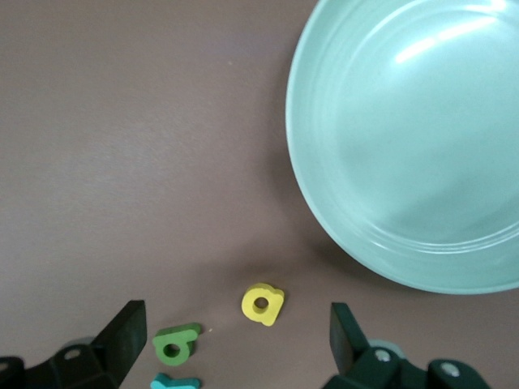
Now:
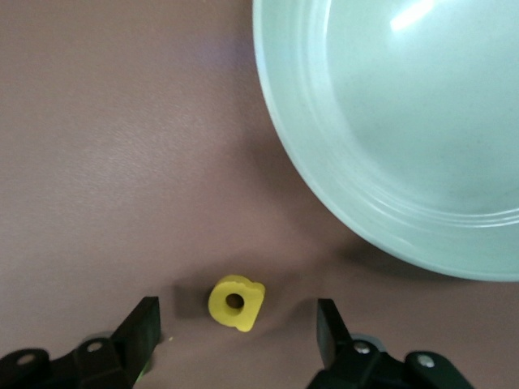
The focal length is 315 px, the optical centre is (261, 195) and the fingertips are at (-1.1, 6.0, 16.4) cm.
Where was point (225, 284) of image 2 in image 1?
[255, 290]
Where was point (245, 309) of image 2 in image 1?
[269, 309]
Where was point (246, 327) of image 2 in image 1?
[270, 322]
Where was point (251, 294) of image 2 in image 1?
[274, 298]
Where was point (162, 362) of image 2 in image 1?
[203, 348]
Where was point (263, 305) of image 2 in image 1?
[282, 306]
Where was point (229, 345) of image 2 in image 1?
[257, 337]
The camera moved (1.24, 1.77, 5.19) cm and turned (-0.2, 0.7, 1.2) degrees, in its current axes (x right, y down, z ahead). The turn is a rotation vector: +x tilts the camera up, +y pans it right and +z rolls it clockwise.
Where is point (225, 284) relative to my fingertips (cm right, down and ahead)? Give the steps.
Match in image 1: (255, 290)
Lens distortion: small
Without the rotation = (255, 290) rotated by (0.2, -0.7, -1.2) degrees = (253, 289)
Disparity in x = 253 - 225 = 28 px
Pixels from centre = 253 - 261 = -8 px
Depth = (focal length * move right - pixels from centre * move ahead) / disparity = (315 * 1.24 - (-8) * 5.19) / 28 = (390.6 - (-41.52)) / 28 = 432.12 / 28 = 15.4 cm
Right of the camera = (x - centre x) * depth / focal length = (225 - 261) * 15.4 / 315 = -1.8 cm
Down from the camera = (y - centre y) * depth / focal length = (284 - 195) * 15.4 / 315 = 4.4 cm
Offset = (right, down, depth) - fingertips = (-1.8, 4.4, 15.4) - (-1.1, 6.0, 16.4) = (-0.7, -1.6, -1.0) cm
Between the fingers? maybe
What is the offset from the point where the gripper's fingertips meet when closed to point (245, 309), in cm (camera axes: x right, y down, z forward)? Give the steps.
Match in image 1: (269, 309)
Lens distortion: small
Without the rotation = (269, 309) rotated by (0.2, -0.7, -1.2) degrees = (268, 308)
Disparity in x = 268 - 245 = 23 px
Pixels from centre = 268 - 261 = 7 px
Depth = (focal length * move right - pixels from centre * move ahead) / disparity = (315 * 1.24 - 7 * 5.19) / 23 = (390.6 - 36.33) / 23 = 354.27 / 23 = 15.4 cm
Right of the camera = (x - centre x) * depth / focal length = (245 - 261) * 15.4 / 315 = -0.8 cm
Down from the camera = (y - centre y) * depth / focal length = (309 - 195) * 15.4 / 315 = 5.6 cm
Offset = (right, down, depth) - fingertips = (-0.8, 5.6, 15.4) - (-1.1, 6.0, 16.4) = (0.3, -0.4, -1.0) cm
Between the fingers? yes
